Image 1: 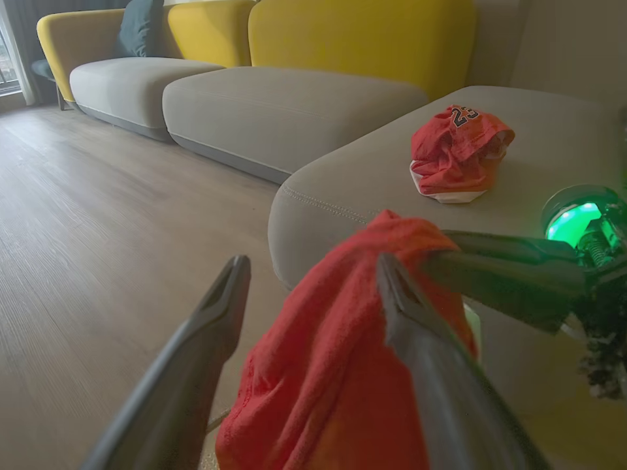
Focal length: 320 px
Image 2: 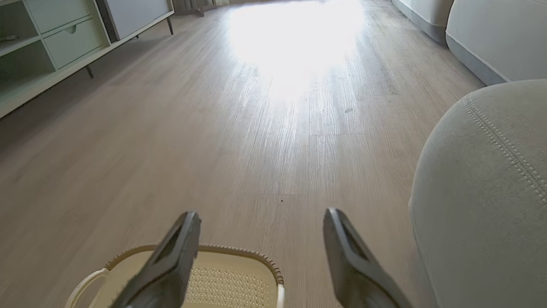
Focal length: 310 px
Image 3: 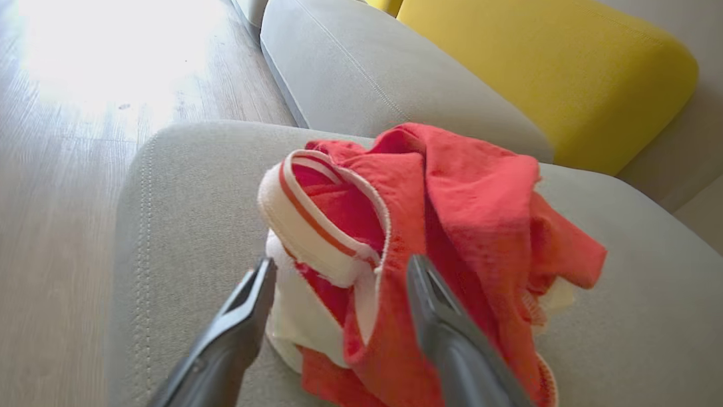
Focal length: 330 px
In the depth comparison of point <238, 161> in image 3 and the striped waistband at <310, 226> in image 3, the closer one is the striped waistband at <310, 226> in image 3.
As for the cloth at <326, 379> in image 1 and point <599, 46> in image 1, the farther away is point <599, 46> in image 1.
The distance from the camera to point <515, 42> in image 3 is 40 inches.
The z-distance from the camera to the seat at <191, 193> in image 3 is 11 inches.
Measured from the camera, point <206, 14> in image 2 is 123 inches away.
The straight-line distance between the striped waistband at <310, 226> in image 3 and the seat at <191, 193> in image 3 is 8 inches.
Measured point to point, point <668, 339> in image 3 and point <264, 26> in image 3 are 57 inches apart.
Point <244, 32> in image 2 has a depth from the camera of 92 inches.
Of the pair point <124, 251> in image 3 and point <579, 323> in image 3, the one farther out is point <579, 323> in image 3.
